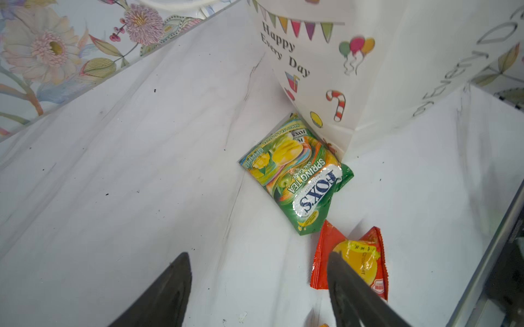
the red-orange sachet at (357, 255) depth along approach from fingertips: 3.7in.
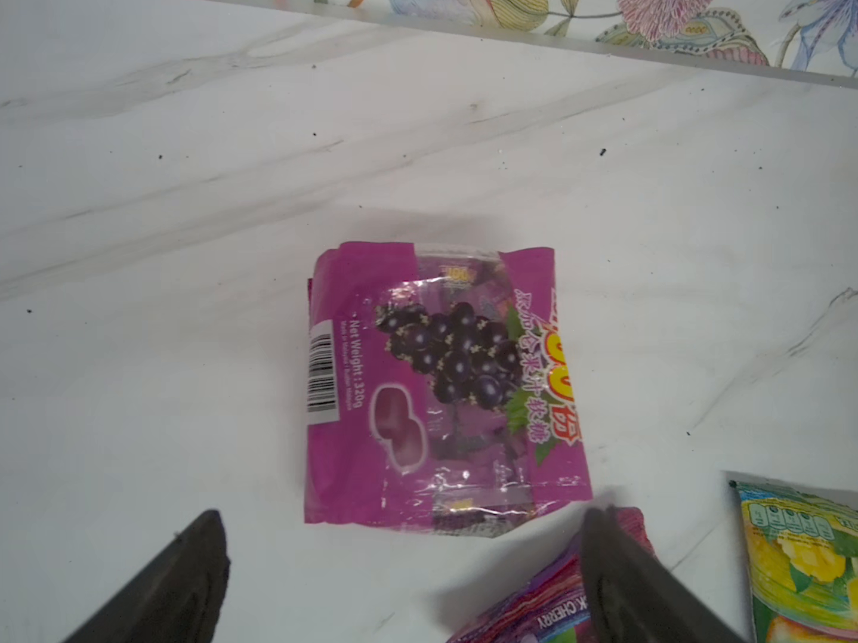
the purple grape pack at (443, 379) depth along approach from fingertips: 3.9in.
